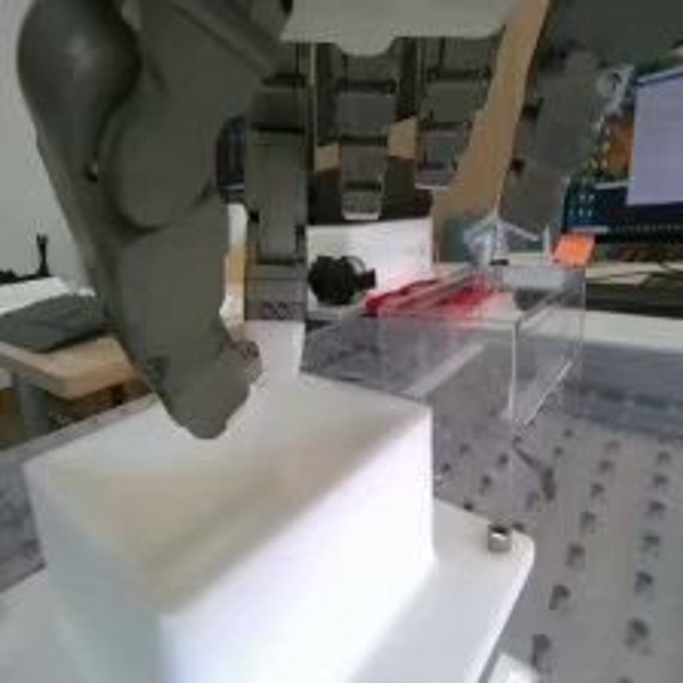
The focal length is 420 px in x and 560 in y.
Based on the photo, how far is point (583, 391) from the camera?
32.0cm

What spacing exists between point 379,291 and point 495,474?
1.05 m

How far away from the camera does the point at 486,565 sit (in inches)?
6.08

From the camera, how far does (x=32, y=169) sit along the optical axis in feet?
8.46

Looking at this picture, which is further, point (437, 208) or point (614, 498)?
point (437, 208)

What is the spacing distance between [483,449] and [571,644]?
11.7cm

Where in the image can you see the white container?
(312, 556)

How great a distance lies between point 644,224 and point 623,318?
10.86 inches

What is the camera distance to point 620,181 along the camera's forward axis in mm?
941

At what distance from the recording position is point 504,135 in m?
2.63

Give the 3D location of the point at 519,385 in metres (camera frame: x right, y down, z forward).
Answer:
(0.115, 0.023, 0.276)

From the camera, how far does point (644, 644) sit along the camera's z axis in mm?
141

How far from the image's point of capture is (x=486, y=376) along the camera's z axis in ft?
0.89

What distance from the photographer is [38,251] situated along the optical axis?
8.619 ft

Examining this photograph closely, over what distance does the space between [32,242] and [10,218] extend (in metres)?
0.14

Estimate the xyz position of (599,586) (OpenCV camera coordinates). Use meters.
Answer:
(0.099, 0.073, 0.162)

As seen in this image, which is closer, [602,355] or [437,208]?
[602,355]

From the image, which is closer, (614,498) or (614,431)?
(614,498)
